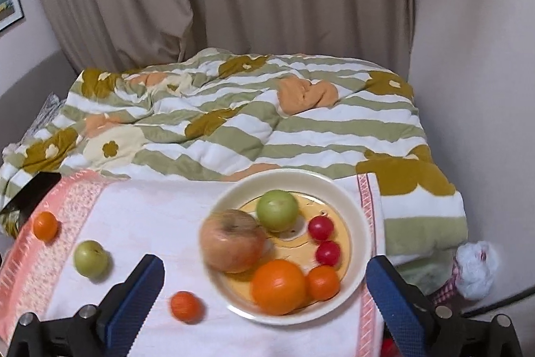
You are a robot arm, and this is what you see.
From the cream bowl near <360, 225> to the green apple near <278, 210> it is 0.098 meters.
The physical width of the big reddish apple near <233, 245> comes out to 0.071 meters.
